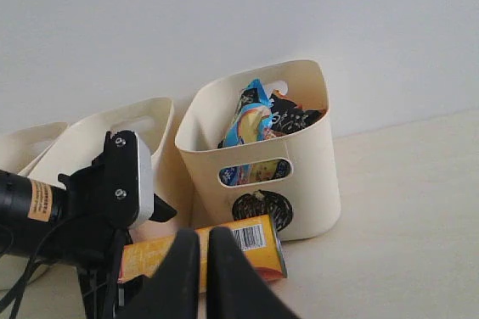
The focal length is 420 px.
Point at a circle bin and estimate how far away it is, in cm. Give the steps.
Pixel: (310, 190)
Opposite edges: (186, 165), (332, 144)
Size in the image = √((332 - 186)² + (165 - 144)²) = 148 px
Actual size ≈ 16.1 cm
Distance from the camera = focal length × actual size / size in the image = 420 × 16.1 / 148 = 45.7 cm
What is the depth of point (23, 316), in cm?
51.5
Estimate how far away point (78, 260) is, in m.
0.310
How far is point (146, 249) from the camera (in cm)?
45.3
